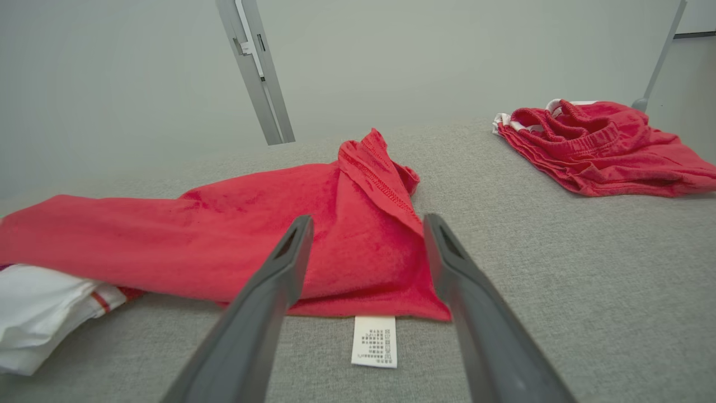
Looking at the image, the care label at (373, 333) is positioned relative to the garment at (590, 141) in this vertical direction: down.
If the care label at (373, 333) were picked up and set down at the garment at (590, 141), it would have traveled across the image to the right.
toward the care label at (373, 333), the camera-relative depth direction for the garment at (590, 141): closer
